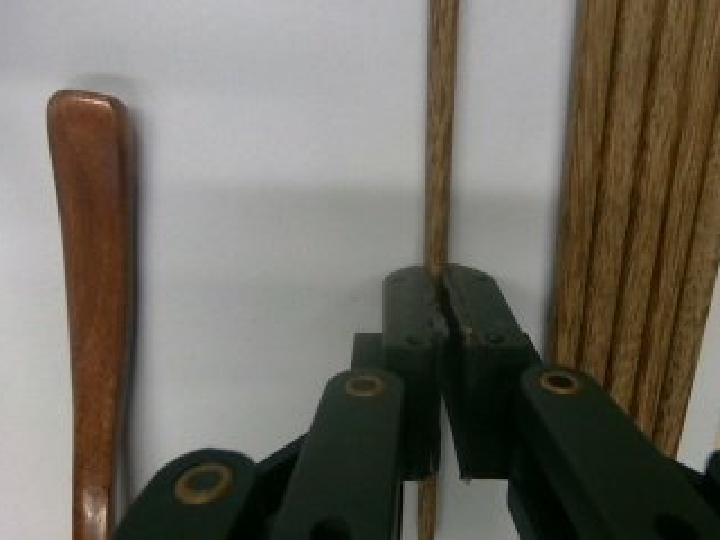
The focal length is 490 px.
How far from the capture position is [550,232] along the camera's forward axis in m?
0.106

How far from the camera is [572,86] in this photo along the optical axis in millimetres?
97

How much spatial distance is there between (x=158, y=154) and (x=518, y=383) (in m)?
0.086

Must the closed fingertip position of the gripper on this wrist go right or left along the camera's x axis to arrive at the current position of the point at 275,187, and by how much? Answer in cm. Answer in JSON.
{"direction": "left", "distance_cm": 3.4}

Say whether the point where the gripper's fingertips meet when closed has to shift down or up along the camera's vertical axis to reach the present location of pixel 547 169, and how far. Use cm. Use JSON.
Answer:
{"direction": "up", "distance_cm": 2.8}

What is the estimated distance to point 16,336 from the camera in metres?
0.118

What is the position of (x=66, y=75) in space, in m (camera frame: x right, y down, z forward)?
(-0.060, -0.040, 0.104)

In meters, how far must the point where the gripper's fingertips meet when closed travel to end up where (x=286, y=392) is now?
0.041

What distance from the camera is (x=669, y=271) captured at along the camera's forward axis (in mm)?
98

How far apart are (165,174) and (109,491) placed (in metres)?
0.076

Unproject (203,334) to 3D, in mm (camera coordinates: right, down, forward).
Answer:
(-36, 15, 115)

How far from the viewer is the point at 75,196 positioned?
0.338ft

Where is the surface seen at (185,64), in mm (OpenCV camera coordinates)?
(-36, -42, 102)

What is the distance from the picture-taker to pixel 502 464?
0.254 ft

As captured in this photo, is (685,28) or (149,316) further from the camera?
(149,316)

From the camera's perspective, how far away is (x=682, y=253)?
98 millimetres

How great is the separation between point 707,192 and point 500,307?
5.5 centimetres

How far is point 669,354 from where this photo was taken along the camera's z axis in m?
0.103

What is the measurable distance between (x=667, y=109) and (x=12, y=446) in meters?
0.167

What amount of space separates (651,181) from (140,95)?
106mm

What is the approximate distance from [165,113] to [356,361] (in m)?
0.066

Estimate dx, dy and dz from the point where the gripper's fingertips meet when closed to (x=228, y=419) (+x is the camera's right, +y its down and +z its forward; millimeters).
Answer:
(-48, 29, 8)

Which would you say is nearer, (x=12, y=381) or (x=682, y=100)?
(x=682, y=100)

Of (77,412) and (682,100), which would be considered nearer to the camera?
(682,100)

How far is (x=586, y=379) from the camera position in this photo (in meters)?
0.070
